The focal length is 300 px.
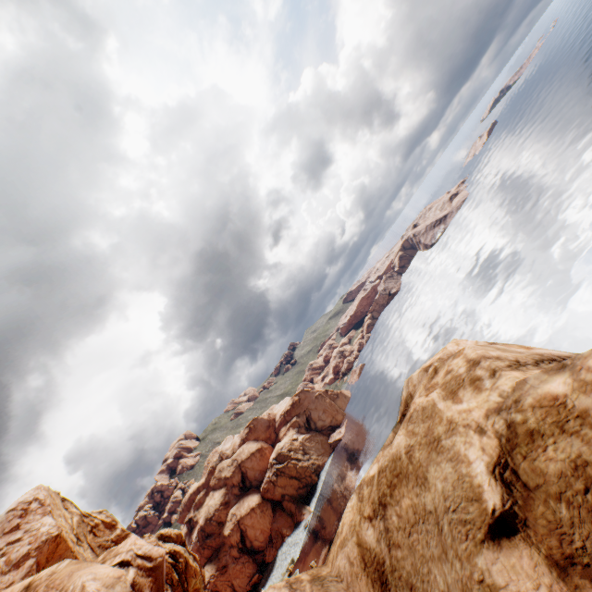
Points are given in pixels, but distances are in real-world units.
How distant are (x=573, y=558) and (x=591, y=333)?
164 feet

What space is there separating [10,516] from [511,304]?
250ft

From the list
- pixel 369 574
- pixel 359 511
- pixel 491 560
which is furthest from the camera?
pixel 359 511

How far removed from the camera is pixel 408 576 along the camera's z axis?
9.76ft

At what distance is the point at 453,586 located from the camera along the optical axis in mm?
2252

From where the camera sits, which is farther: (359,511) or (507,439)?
(359,511)

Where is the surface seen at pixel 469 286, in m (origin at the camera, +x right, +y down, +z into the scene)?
(45.74, -2.56, 78.06)

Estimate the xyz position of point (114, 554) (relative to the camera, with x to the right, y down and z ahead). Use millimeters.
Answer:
(-5354, 7615, 8719)

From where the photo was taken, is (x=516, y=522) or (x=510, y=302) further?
(x=510, y=302)

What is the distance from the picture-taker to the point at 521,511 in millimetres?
1976

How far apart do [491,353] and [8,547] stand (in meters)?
42.1

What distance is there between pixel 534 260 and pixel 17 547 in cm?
8340

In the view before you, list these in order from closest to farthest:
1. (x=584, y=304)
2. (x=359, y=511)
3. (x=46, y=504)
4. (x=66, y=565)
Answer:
(x=359, y=511) → (x=66, y=565) → (x=46, y=504) → (x=584, y=304)

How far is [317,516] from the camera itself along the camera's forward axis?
78688 millimetres

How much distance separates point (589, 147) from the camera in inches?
2527

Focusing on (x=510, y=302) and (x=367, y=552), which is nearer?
(x=367, y=552)

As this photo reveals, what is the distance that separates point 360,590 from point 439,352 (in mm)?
3225

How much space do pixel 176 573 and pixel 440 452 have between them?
4888 cm

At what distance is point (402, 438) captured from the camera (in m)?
3.87

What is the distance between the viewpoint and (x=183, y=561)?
38.0m

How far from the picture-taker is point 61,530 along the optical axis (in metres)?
28.1

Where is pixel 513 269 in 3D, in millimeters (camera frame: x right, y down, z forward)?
(46180, -5589, 62750)

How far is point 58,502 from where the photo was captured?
32469 millimetres
